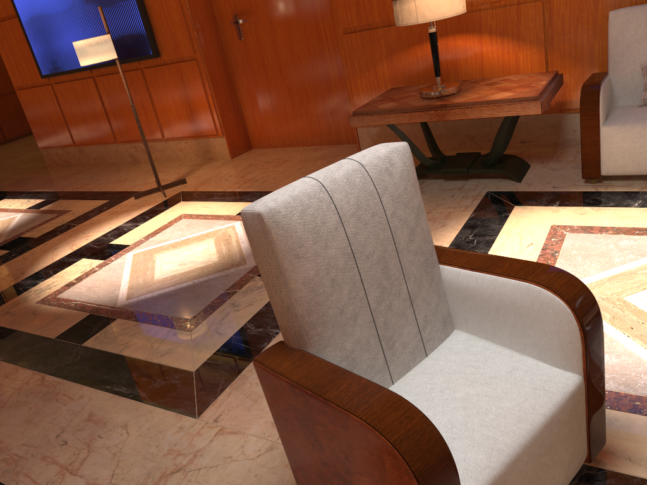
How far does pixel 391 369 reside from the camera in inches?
60.8

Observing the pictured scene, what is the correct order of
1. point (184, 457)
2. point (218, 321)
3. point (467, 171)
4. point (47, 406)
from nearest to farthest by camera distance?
1. point (184, 457)
2. point (47, 406)
3. point (218, 321)
4. point (467, 171)

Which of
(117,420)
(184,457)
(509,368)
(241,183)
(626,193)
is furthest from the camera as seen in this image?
(241,183)

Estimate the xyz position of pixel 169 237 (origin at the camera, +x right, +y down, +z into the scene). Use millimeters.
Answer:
(-1126, 124, 4080)

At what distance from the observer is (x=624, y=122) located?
3.19 meters

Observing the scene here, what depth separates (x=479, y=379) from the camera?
1.47m

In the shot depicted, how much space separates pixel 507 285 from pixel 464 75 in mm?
3033

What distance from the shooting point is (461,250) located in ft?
5.73

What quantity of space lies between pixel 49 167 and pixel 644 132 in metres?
6.98

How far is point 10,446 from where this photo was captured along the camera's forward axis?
2241mm

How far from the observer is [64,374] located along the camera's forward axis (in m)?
2.65

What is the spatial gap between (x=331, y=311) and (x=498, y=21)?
3239 millimetres

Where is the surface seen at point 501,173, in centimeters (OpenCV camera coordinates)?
(117, -31, 370)

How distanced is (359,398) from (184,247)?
2833 millimetres

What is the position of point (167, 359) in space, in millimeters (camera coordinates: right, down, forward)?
(-723, 645, 2589)

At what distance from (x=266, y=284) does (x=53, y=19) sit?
5.98 m

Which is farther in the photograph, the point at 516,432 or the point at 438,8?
the point at 438,8

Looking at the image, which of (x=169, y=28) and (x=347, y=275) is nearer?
(x=347, y=275)

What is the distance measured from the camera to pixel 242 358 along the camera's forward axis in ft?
8.11

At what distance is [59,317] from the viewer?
3221 millimetres

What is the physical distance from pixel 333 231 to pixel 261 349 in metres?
1.26

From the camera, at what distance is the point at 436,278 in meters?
1.67

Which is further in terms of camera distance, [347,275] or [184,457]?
[184,457]
